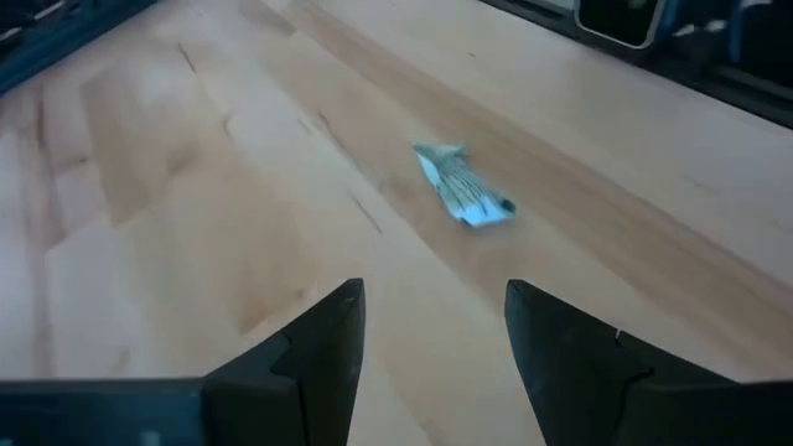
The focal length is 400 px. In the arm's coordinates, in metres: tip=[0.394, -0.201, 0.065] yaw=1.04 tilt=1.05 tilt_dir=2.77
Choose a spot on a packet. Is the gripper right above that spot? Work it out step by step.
Packet: pixel (462, 193)
Going straight down, the gripper lands at: (462, 359)
Error right in the image ≈ 0.009 m
Error up in the image ≈ 0.064 m
Image right, in the arm's axes = (cos(yaw), sin(yaw)) = (cos(1.04), sin(1.04)) = (0.506, 0.862)
Image up, in the arm's axes = (-sin(yaw), cos(yaw)) = (-0.862, 0.506)
Move = error right × image right + error up × image up = 0.009 × (0.506, 0.862) + 0.064 × (-0.862, 0.506) = (-0.051, 0.040) m
Goal = tip + move = (0.394, -0.201) + (-0.051, 0.040) = (0.343, -0.161) m
Length of the move = √((-0.051)² + 0.040²) = 0.065 m
Lined up (within 0.02 m)? 0.065 ≥ 0.02, so no
